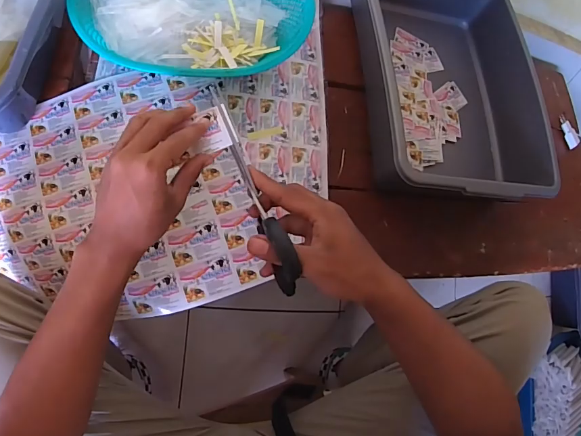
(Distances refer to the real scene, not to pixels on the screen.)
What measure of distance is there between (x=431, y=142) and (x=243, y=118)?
0.289 metres

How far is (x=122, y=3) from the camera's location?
448 mm

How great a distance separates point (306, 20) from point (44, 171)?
0.387 metres

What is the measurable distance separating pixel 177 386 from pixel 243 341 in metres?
0.156

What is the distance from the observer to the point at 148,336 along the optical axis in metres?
0.713

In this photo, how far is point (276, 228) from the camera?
1.203 ft

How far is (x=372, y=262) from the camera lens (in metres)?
0.370

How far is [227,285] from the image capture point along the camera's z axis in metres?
0.486

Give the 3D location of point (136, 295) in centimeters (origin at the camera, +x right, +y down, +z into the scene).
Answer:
(-17.9, 9.5, 46.6)

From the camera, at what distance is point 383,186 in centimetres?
57.9

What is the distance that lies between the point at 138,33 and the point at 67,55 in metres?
0.145

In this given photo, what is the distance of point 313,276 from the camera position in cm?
35.8

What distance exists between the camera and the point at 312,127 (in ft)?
1.852

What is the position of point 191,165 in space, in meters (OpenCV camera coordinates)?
(-0.096, -0.050, 0.391)

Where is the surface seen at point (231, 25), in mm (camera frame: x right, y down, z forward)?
(-70, -260, 520)

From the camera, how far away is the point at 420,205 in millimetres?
595
